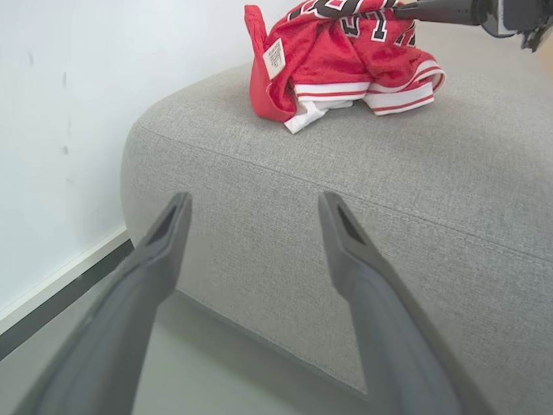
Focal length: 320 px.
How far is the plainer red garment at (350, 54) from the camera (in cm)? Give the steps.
True size ≈ 16.3 cm
Edges: (251, 72), (414, 44)
Size in the image = sqrt((414 - 251)^2 + (72 - 44)^2) = 165 px
Distance from the camera = focal length * true size / size in the image = 320 * 16.3 / 165 = 31.6 cm
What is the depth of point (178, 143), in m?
0.34
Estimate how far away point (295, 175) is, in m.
0.29
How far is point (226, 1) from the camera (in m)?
0.65
